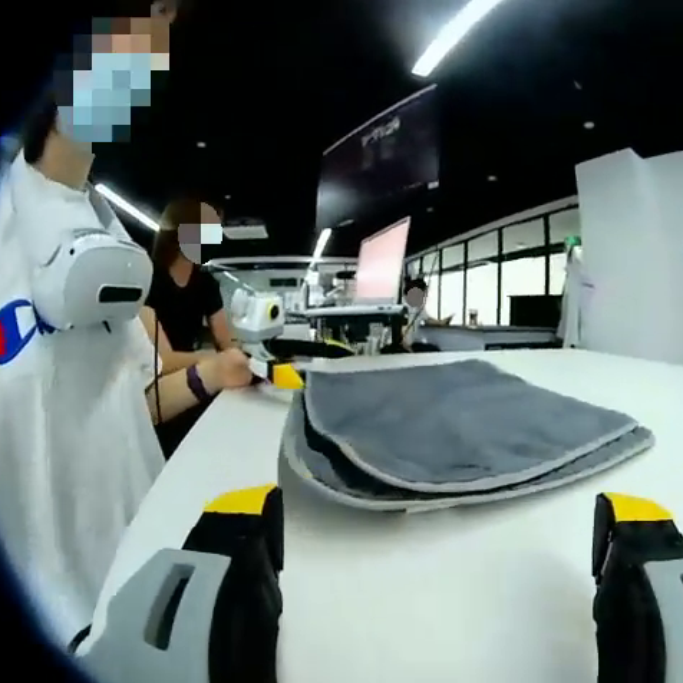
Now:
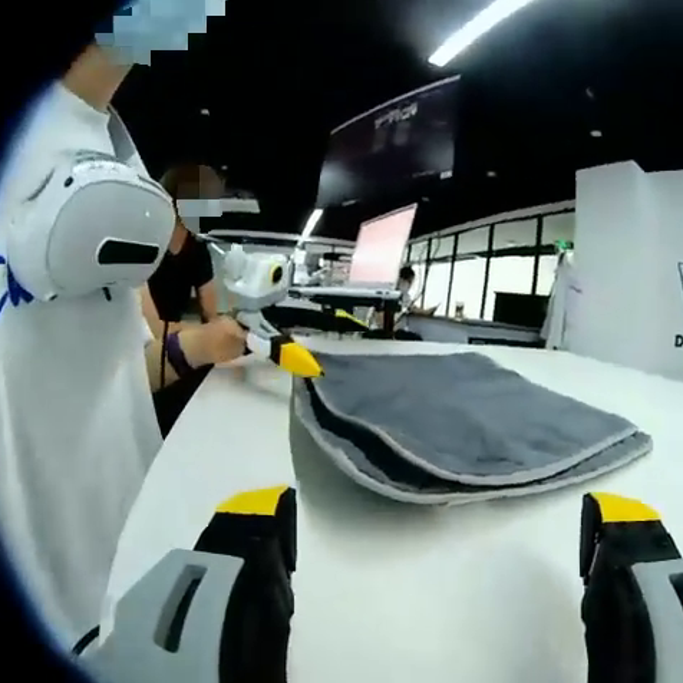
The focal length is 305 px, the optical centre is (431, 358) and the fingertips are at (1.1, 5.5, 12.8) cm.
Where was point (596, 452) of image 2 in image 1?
[584, 453]
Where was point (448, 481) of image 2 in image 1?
[401, 489]
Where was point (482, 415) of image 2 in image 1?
[467, 422]
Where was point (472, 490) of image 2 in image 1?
[428, 497]
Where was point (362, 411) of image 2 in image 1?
[346, 425]
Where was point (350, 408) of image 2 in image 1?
[335, 422]
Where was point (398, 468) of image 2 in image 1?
[354, 478]
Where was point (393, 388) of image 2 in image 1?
[381, 400]
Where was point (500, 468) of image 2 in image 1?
[463, 475]
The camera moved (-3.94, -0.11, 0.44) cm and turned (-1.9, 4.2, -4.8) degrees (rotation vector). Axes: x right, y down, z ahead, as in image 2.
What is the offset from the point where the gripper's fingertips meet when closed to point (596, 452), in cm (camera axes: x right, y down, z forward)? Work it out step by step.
Match in image 1: (584, 453)
Lens distortion: too large to triangulate
Estimated depth ~ 21.8 cm
Right of the camera ~ 13.7 cm
Down from the camera ~ 7.9 cm
From the fingertips = (right, down, depth) - fingertips = (13.7, 7.9, 21.8) - (1.1, 5.5, 12.8) = (12.6, 2.4, 9.0) cm
Between the fingers? no
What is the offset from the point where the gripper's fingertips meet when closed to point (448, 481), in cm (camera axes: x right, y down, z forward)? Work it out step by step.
Match in image 1: (401, 489)
Lens distortion: small
With the camera's turn undone = (401, 489) rotated by (1.9, -4.2, 4.8) degrees = (368, 475)
Disparity in x = 368 - 448 = -80 px
Pixels from centre = 368 - 431 = -63 px
Depth = (focal length * move right - pixels from centre * move ahead) / disparity = (305 * (-3.94) - (-63) * 0.44) / (-80) = (-1201.7 - (-27.72)) / (-80) = -1173.98 / (-80) = 14.7 cm
Right of the camera ~ 0.9 cm
Down from the camera ~ 6.3 cm
From the fingertips = (right, down, depth) - fingertips = (0.9, 6.3, 14.7) - (1.1, 5.5, 12.8) = (-0.2, 0.8, 1.9) cm
Between the fingers? no
